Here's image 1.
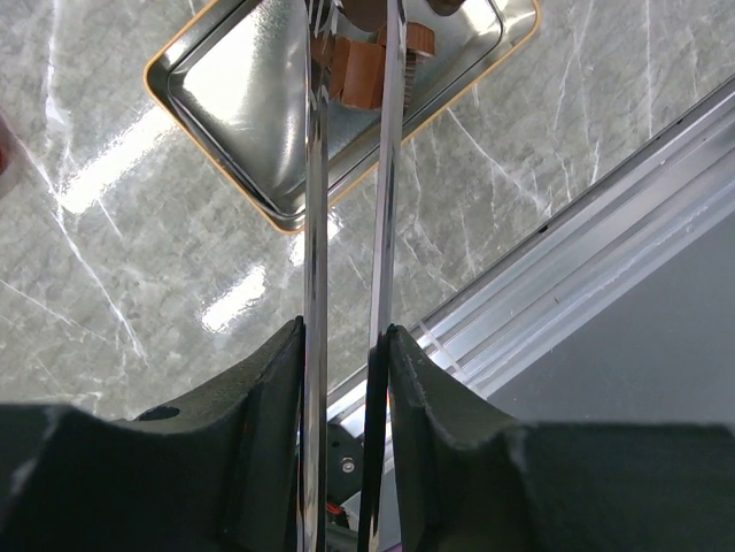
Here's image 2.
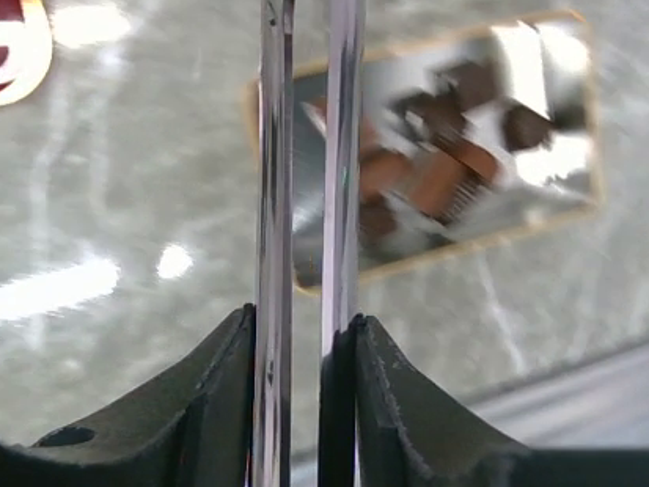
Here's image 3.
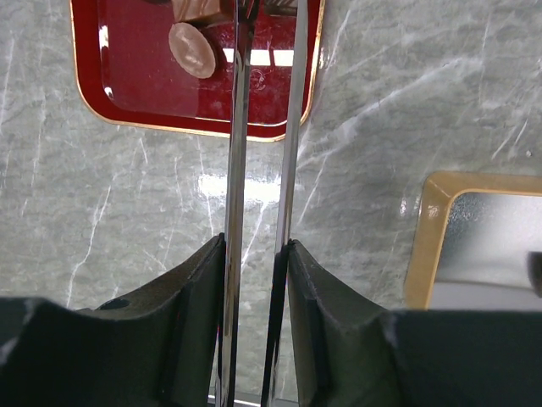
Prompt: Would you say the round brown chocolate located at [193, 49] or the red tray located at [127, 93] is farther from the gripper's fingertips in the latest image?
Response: red tray

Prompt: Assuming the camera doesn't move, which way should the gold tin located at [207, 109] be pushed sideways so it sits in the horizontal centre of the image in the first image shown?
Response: right

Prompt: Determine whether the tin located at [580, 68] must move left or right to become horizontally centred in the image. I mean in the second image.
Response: left

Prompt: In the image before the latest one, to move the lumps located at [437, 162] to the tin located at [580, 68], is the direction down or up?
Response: up

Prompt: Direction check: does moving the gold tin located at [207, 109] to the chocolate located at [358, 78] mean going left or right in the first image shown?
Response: right

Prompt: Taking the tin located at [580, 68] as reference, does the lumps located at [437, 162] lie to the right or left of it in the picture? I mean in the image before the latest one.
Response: left

